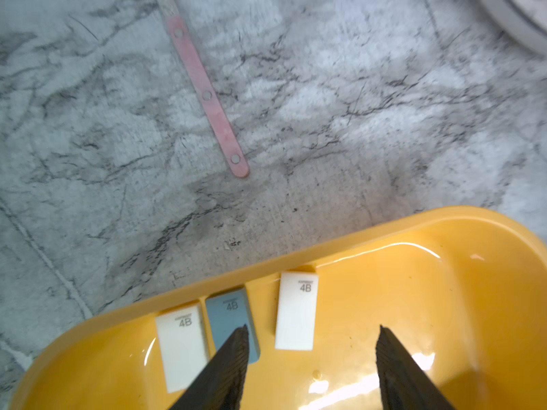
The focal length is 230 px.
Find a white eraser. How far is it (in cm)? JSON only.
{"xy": [296, 311], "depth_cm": 14.4}
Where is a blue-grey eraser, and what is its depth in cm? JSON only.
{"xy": [230, 315], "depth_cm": 14.2}
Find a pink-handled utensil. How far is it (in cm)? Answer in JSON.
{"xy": [204, 92], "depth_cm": 15.3}
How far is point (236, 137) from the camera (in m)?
0.157
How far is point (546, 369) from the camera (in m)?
0.113
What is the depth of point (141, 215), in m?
0.155
